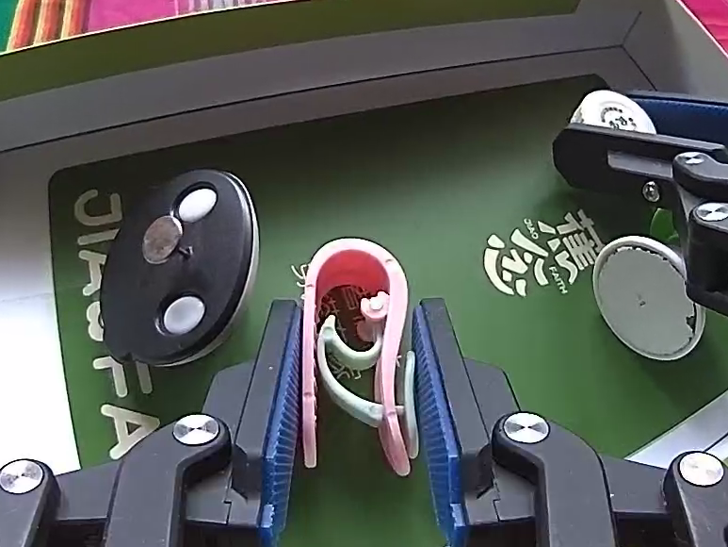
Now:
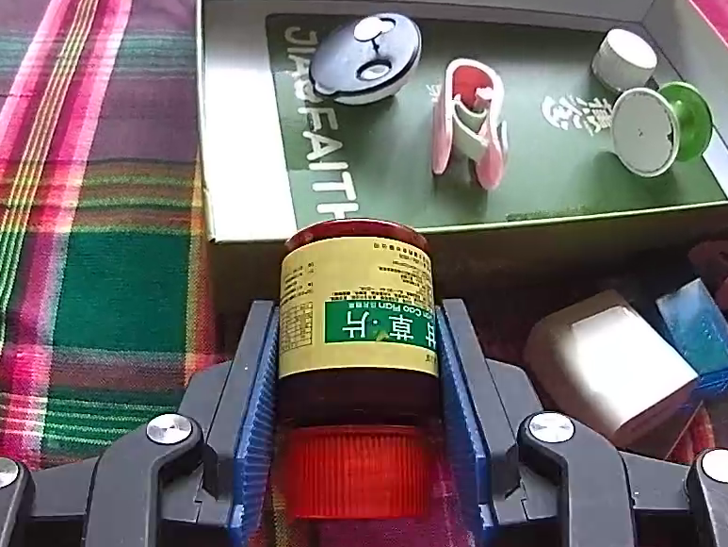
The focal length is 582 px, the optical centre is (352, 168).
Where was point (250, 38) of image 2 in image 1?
[26, 225]
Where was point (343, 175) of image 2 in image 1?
hidden
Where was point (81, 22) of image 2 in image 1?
out of view
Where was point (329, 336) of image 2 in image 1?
out of view
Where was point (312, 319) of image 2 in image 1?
out of view
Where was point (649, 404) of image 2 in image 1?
out of view
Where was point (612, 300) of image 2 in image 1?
out of view
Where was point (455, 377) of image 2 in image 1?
on the gripper
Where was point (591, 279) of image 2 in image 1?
out of view
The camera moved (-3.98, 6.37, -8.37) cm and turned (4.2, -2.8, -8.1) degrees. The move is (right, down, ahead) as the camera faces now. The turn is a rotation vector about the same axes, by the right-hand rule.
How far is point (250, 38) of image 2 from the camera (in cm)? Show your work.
Match in image 1: (26, 225)
Lens distortion: too large to triangulate
Estimated depth ≈ 21.9 cm
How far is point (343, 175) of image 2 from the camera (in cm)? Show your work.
Match in image 1: hidden, so can't triangulate
Estimated depth ≈ 18.4 cm
